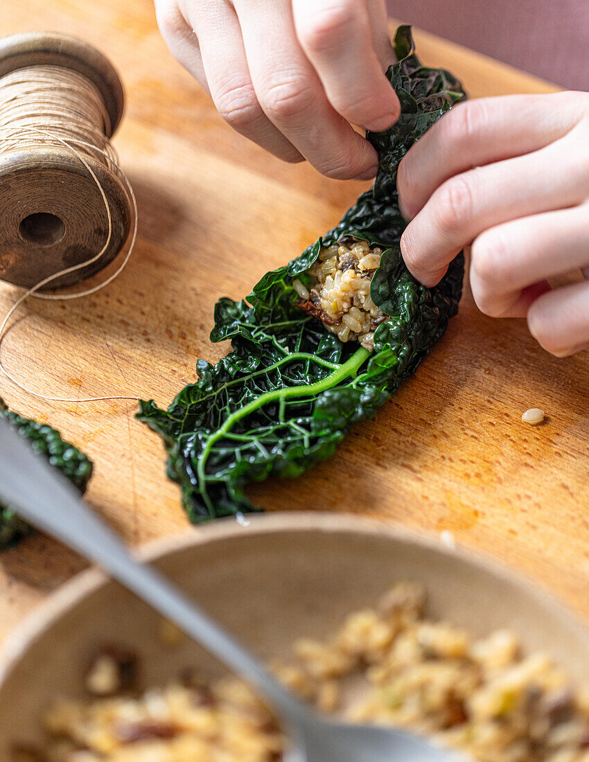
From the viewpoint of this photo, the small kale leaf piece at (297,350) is 0.32 m away.
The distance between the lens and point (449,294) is 0.33 m.
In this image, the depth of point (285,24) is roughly 0.30 m.
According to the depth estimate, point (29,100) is 0.34 m from the camera.
